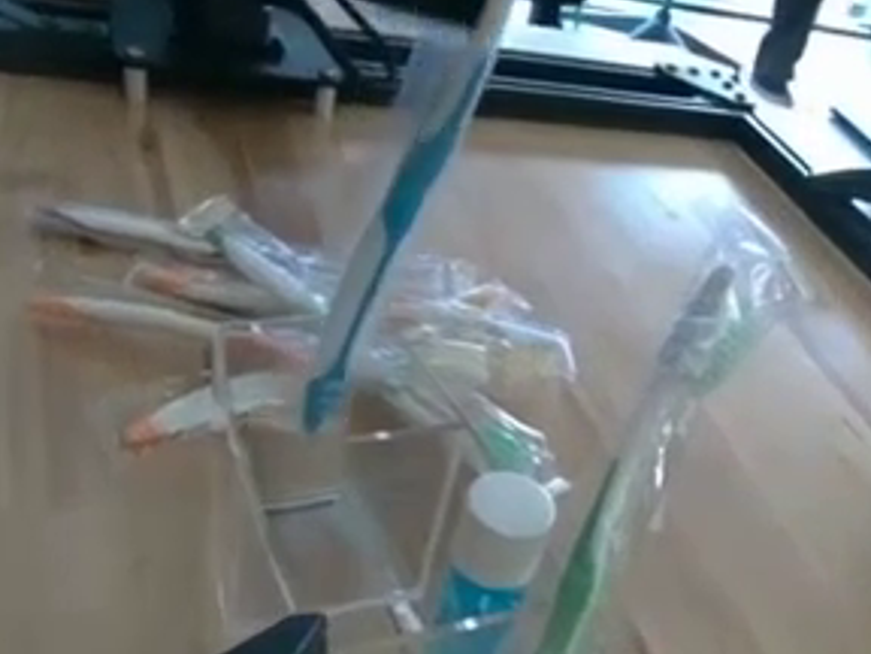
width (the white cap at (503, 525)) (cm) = 2.0
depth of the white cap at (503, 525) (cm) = 23.5
